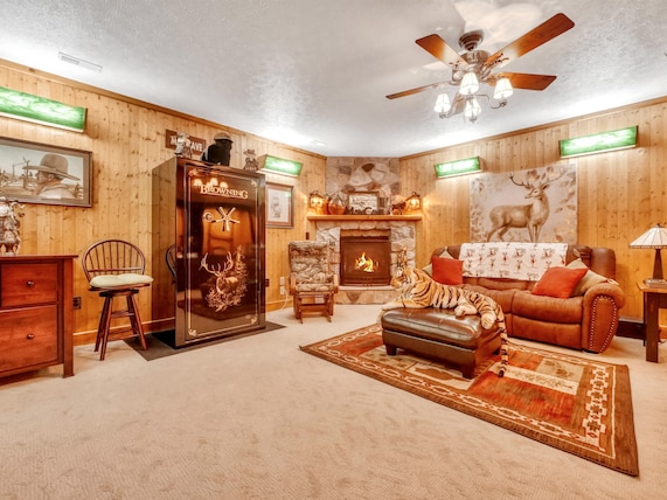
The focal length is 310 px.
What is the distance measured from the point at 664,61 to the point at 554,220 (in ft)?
6.53

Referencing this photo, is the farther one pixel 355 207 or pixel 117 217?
pixel 355 207

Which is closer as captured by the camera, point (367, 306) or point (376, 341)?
point (376, 341)

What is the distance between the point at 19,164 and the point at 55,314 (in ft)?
5.45

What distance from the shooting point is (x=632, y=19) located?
232 centimetres

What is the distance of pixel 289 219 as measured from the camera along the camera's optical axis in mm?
5375

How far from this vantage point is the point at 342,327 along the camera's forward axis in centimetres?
399

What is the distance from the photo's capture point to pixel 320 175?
19.3ft

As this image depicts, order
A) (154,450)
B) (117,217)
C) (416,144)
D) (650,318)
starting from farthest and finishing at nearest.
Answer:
1. (416,144)
2. (117,217)
3. (650,318)
4. (154,450)

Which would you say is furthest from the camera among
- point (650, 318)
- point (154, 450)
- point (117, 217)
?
point (117, 217)

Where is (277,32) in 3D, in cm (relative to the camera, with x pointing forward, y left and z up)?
(252, 46, 178)

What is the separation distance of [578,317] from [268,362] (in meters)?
3.10

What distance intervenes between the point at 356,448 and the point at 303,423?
1.26 feet

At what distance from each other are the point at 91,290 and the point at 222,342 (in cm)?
133

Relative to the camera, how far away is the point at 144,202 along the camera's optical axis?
3.76 meters

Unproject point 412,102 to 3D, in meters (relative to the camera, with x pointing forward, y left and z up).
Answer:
(3.75, -0.97, 1.81)

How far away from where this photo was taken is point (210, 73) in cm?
311

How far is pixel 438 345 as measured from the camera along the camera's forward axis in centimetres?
254

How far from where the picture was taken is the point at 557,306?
3.18 m

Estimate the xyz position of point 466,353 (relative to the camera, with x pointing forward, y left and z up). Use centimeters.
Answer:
(238, -104, -80)

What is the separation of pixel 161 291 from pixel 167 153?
1754 mm

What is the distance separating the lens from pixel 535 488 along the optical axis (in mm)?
1349

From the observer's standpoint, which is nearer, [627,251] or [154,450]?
[154,450]
